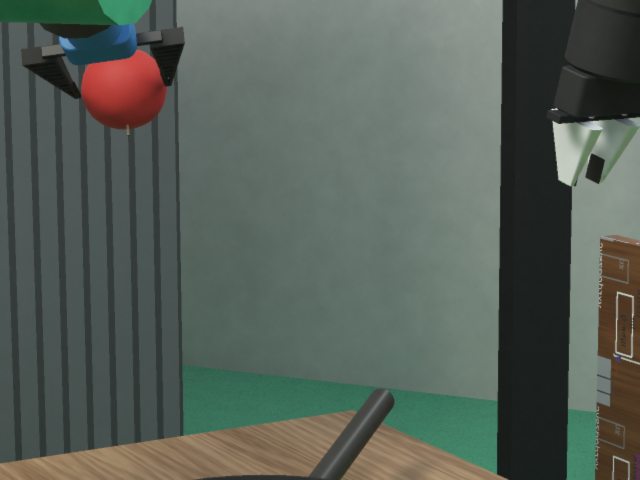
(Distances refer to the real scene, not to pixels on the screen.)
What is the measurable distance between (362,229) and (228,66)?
0.506 meters

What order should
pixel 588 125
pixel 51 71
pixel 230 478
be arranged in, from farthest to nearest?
pixel 51 71, pixel 230 478, pixel 588 125

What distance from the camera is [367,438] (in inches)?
62.02

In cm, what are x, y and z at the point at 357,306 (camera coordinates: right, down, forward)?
(8.8, 15.6, 456.7)

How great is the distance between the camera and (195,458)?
1.704m

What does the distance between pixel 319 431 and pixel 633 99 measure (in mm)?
548

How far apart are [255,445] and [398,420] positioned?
2.561 m

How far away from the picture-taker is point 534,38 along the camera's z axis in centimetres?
324.0

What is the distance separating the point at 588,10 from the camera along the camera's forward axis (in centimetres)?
132.6

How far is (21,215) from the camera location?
262.0 cm

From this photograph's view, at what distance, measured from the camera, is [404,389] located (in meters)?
4.548

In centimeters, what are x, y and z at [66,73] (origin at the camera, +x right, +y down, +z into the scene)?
(-22.4, -14.7, 172.3)

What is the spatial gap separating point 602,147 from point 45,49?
53.5cm

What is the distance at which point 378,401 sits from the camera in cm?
161.8

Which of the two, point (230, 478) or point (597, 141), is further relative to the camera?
point (230, 478)

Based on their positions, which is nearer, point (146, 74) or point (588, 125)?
point (588, 125)

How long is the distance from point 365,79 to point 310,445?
278.0 centimetres

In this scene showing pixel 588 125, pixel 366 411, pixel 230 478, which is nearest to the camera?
pixel 588 125

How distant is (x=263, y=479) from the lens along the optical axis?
1.497 metres

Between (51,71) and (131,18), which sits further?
(51,71)

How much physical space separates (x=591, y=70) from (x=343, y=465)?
1.275 ft

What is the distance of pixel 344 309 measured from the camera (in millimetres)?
4583

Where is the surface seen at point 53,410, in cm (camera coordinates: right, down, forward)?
(-36.8, 23.5, 268.6)
